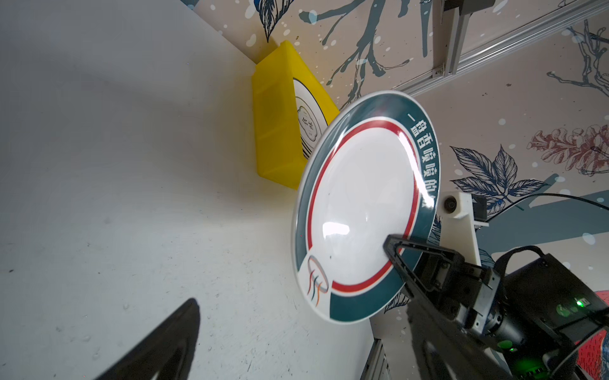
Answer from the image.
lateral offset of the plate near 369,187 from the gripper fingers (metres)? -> 0.067 metres to the right to line up with the plate near 369,187.
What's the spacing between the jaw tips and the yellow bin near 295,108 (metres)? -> Something like 0.302 metres.
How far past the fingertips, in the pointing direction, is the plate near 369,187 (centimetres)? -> That'd be 12.6 centimetres.
